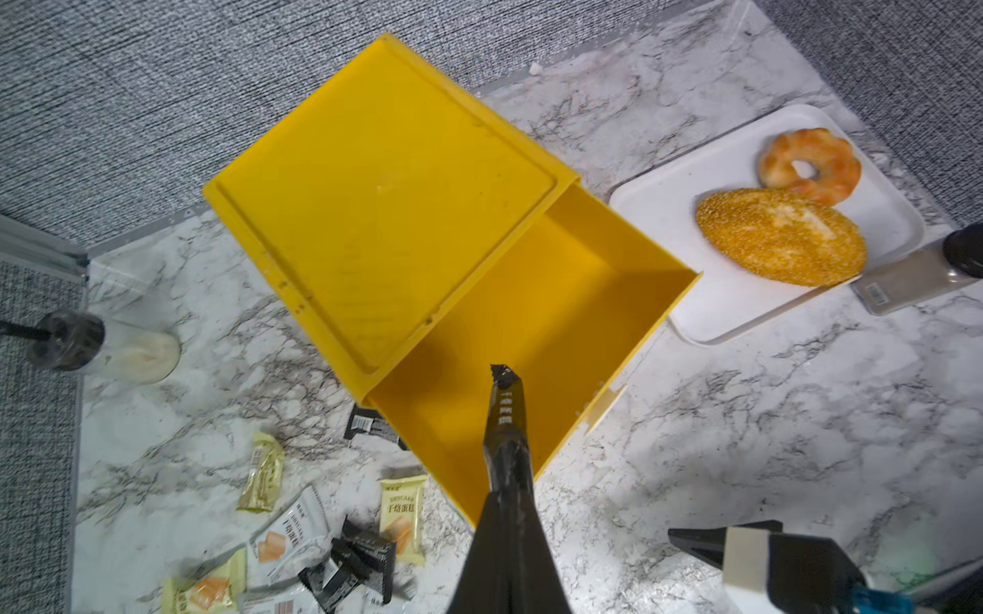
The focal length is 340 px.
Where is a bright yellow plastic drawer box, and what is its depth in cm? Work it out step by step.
Pixel: (435, 246)
Endpoints: (305, 101), (593, 408)
Apparent size = sqrt((593 - 305)^2 + (408 - 101)^2) = 421 px
Real size: about 27.8 cm
Distance from the camera = focal length * real size / apparent size = 340 * 27.8 / 421 = 22.5 cm
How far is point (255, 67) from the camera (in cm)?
46.3
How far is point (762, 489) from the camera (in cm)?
34.4
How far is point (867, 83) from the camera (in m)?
0.469
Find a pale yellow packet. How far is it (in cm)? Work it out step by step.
Pixel: (401, 491)
Endpoints: (380, 518), (420, 520)
Apparent size = sqrt((420 - 380)^2 + (520 - 518)^2) = 40 px
Real size: about 4.3 cm
Distance from the camera = focal length * real size / apparent size = 340 * 4.3 / 40 = 36.5 cm
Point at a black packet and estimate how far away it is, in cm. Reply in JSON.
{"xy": [366, 420], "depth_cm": 39.0}
